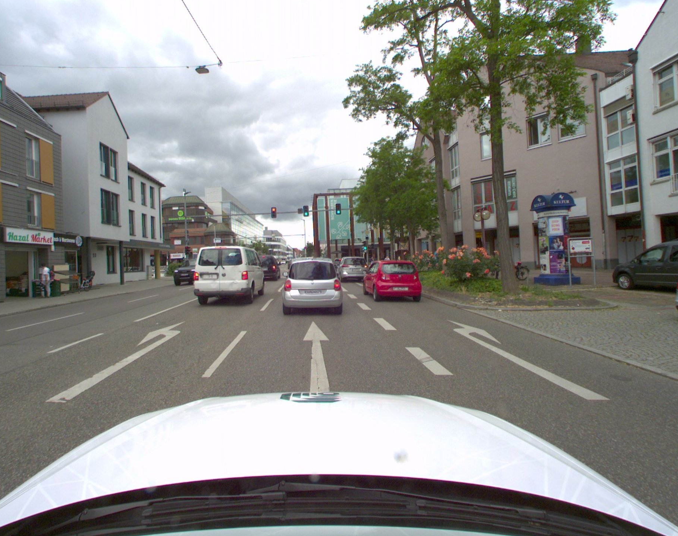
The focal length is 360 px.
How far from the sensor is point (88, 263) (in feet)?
71.2

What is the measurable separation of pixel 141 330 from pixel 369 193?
1858 cm

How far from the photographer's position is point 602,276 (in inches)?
778

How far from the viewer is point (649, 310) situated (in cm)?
1010

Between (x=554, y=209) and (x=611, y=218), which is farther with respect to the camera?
(x=611, y=218)

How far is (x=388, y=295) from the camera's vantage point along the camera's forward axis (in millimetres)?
12573

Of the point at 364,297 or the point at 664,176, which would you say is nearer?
the point at 364,297

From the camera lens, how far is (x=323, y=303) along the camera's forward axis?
9441mm

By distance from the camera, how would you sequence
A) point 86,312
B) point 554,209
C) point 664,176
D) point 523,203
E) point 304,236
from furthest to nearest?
point 304,236, point 523,203, point 664,176, point 554,209, point 86,312

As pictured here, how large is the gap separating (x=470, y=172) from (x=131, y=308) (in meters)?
26.5

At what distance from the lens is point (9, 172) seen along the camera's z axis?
1519 cm

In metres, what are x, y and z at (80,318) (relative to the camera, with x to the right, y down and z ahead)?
(-7.65, 1.46, 9.96)

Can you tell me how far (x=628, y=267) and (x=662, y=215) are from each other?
9.71 meters

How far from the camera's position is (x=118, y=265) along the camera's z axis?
96.8 feet

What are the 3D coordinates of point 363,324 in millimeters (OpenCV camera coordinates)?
(498, 1272, 8365)

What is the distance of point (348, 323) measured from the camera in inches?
341

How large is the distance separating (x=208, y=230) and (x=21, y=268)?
51556mm

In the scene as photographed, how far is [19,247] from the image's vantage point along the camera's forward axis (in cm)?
1570

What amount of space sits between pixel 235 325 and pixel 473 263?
9.61 m

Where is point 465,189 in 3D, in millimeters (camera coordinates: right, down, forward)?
(9939, -6308, 29928)

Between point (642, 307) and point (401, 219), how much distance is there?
15.9m

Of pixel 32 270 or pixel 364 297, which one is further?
pixel 32 270

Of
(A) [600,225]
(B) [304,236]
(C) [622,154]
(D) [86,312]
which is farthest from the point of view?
(B) [304,236]
